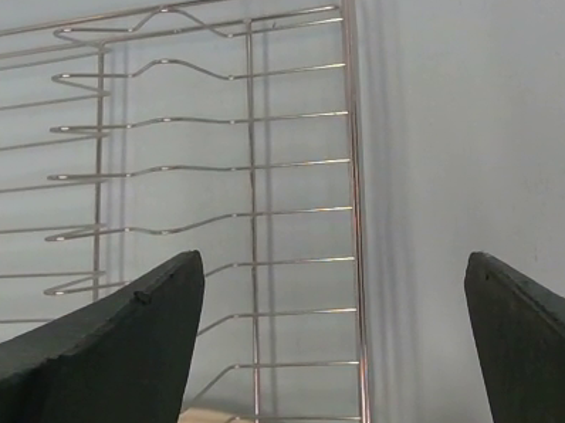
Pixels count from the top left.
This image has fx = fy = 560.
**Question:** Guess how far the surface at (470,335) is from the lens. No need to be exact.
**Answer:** 32 cm

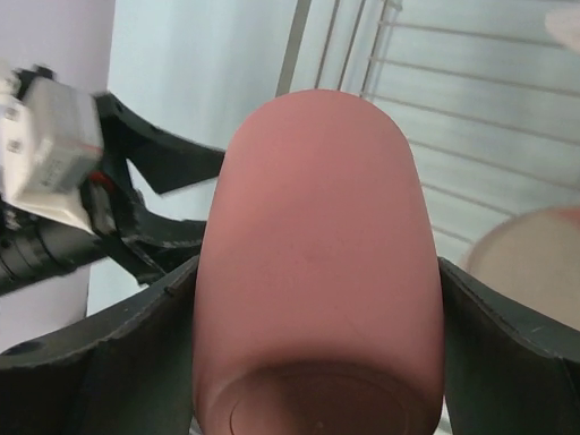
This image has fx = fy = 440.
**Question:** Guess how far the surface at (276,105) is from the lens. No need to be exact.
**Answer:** 14 cm

